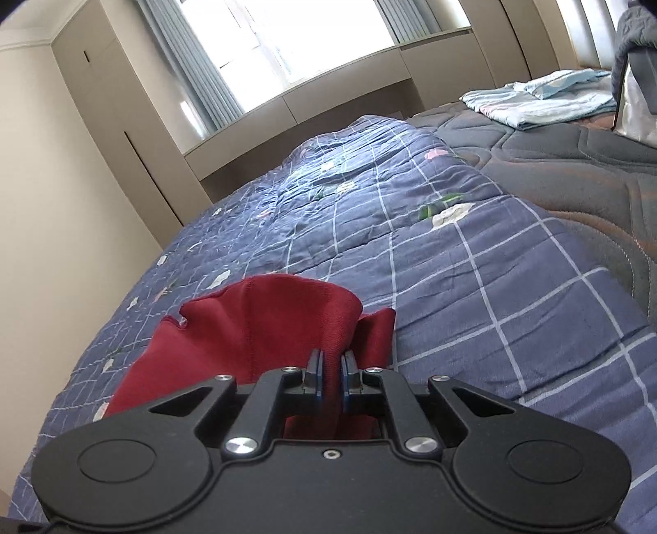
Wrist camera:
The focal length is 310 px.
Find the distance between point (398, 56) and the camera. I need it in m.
I'd say 1.280 meters.
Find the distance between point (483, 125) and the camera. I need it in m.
I'd say 0.626 meters.
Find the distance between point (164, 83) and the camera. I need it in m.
I'd say 1.536 meters.
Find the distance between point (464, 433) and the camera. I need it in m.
I'd say 0.060 meters.
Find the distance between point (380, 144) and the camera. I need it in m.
I'd say 0.668 meters.
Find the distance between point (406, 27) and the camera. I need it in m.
I'd say 1.473 meters.
